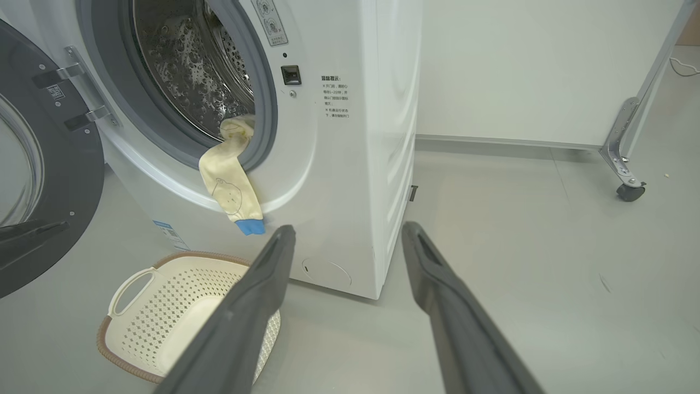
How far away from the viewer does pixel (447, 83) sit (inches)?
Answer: Somewhere near 33.1 inches.
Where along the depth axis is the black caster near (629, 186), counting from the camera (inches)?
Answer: 28.1 inches.
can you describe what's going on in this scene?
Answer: a white front-loading washing machine stands with its door open, and a cream sock with a blue end is hanging out of the opening. an empty-looking cream basket with a brown rim sits on the grey floor below it. two dark gripper fingers reach in from the bottom, and there's a white panel on a wheeled stand to the right.
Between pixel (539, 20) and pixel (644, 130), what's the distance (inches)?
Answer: 29.6 inches or so.
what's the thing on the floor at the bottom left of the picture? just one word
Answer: basket
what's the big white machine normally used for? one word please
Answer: washing
